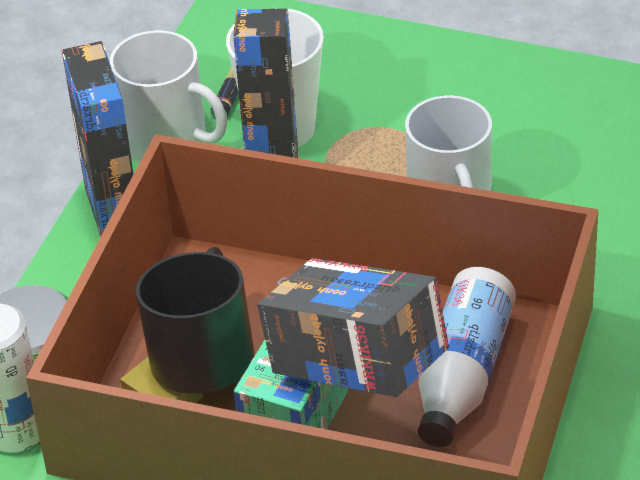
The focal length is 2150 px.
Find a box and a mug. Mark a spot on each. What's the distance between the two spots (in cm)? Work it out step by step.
Box: at (265, 81), depth: about 192.2 cm
Mug: at (200, 338), depth: about 176.7 cm
Offset in the image plane: about 22.8 cm
Depth offset = 192.2 - 176.7 = 15.5 cm
Distance = sqrt(offset in the image plane^2 + depth offset^2) = sqrt(22.8^2 + 15.5^2) = 27.6 cm
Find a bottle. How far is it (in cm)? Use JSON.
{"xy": [467, 352], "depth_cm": 179.3}
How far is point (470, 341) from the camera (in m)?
1.801
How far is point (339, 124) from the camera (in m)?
2.093
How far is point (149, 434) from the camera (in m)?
1.715
